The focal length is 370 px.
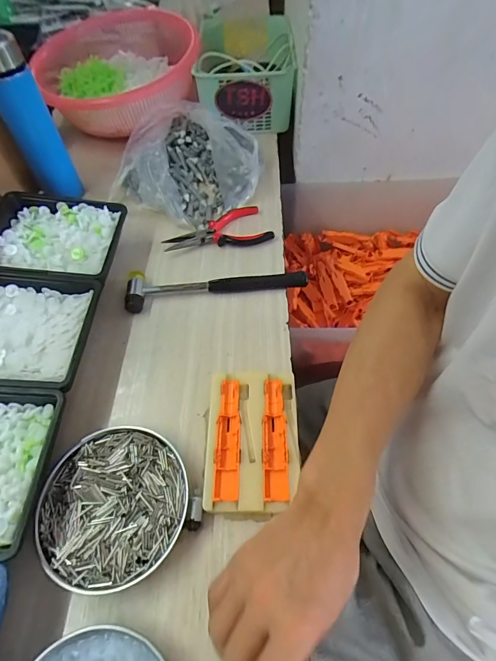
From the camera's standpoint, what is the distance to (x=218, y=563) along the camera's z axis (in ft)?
1.057

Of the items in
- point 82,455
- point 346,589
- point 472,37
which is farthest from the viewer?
point 472,37

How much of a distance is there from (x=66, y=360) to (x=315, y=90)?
0.567m

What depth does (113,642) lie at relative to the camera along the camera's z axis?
0.935 ft

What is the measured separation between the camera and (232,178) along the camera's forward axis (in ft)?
1.968

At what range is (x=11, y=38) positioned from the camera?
45.6 centimetres

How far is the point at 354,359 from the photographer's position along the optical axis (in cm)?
33.0

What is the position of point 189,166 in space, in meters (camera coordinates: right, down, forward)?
(-0.101, -0.280, 0.628)

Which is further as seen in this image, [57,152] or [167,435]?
[57,152]

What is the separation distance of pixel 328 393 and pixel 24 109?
589 millimetres

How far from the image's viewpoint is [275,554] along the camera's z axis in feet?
0.861

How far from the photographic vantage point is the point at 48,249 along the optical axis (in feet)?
1.614

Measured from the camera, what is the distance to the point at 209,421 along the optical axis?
15.05 inches

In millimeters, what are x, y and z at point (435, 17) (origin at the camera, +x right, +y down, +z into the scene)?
(267, -446, 525)

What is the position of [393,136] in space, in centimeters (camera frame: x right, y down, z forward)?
(26.0, -34.7, 66.0)

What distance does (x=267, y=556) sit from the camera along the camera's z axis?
263 mm

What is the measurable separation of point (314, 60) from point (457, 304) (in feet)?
1.565

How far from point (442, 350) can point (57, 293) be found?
0.434m

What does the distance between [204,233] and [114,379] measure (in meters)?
0.248

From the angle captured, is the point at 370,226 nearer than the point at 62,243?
No

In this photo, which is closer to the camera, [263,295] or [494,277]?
[494,277]

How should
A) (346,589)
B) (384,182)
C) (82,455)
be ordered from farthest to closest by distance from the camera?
(384,182) > (82,455) > (346,589)

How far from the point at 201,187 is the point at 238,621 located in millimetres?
571
